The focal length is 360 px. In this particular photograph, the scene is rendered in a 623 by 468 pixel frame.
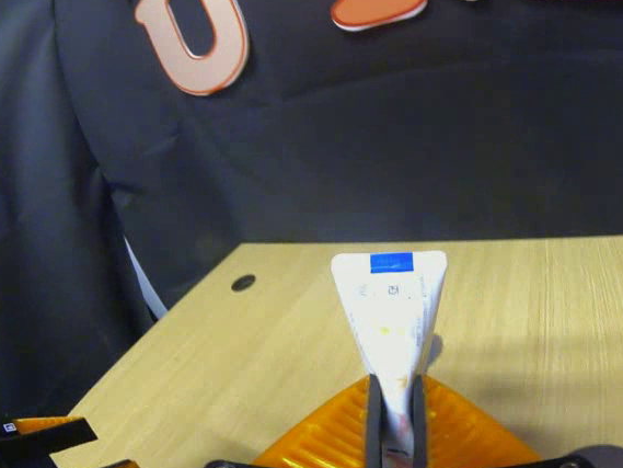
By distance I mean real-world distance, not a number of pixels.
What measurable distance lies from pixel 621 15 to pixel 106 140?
1.070 m

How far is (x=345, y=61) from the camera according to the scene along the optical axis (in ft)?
1.295

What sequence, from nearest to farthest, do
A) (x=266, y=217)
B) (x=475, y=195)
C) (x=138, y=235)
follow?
(x=475, y=195) < (x=266, y=217) < (x=138, y=235)

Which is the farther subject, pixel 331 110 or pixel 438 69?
pixel 331 110

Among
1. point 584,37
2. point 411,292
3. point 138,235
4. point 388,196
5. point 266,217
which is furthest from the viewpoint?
point 138,235

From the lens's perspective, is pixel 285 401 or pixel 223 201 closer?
pixel 285 401

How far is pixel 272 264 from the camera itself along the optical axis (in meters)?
0.675

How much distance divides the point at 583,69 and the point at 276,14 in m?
0.385

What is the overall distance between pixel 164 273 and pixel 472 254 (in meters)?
0.835

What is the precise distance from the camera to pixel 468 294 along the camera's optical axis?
0.412 meters

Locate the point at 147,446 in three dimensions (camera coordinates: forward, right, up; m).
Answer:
(0.355, -0.245, -0.315)

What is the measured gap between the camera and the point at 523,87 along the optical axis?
0.993 feet

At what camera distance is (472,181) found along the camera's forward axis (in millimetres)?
426

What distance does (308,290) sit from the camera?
1.812 ft

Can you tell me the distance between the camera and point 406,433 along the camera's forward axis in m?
0.109

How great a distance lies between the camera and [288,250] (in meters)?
0.700

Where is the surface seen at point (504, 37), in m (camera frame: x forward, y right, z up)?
(0.275, 0.188, 0.239)

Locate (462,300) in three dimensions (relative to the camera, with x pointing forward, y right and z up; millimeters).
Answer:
(405, 187, -97)

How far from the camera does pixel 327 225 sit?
24.47 inches

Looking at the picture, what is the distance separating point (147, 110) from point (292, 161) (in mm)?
383

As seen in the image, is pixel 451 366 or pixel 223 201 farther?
pixel 223 201

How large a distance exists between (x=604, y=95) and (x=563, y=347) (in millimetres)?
315

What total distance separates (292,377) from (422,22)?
0.490 meters
